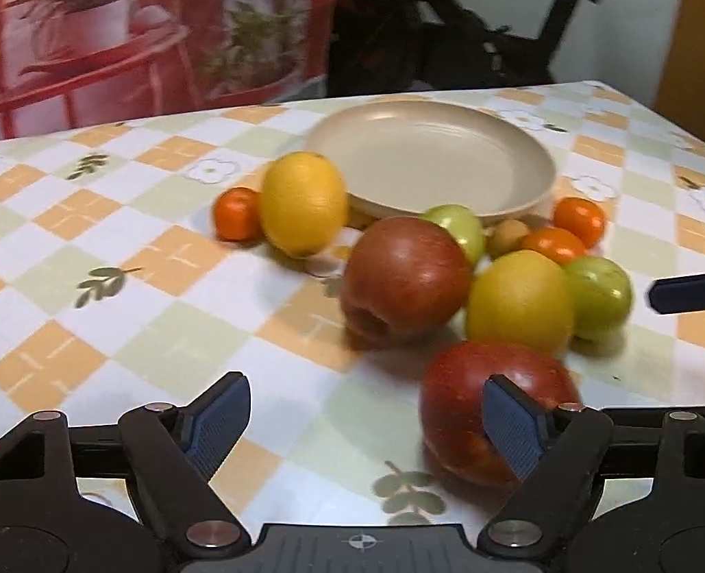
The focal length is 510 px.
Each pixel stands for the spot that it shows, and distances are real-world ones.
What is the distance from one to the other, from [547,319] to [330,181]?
0.491ft

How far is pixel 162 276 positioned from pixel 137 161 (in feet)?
0.548

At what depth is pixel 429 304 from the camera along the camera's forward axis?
0.227 meters

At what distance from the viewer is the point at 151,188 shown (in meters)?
0.377

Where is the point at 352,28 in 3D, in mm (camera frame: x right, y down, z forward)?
(-3, -735, 1336)

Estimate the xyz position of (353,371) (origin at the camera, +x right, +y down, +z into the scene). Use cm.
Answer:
(0.0, 4.2, 25.4)

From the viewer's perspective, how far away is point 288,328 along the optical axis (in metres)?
0.274

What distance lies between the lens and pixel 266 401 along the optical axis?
9.33 inches

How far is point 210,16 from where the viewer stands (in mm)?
945

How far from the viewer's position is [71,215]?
346 millimetres

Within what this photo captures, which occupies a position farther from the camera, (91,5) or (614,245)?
(91,5)

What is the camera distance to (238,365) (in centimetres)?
25.2

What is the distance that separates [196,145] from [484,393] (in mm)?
375

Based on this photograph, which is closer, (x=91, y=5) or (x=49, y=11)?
(x=49, y=11)

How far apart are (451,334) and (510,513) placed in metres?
0.209

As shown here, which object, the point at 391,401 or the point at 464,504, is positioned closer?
the point at 464,504

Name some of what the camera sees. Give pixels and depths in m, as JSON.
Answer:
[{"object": "exercise bike", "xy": [452, 48], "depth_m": 1.267}, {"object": "yellow lemon", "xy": [519, 301], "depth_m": 0.226}, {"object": "beige plate", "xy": [435, 161], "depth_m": 0.408}, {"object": "red apple", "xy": [451, 404], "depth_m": 0.180}, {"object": "green apple", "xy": [598, 296], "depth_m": 0.247}, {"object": "small orange", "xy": [238, 212], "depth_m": 0.316}]

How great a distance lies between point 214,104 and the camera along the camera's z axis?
3.529ft
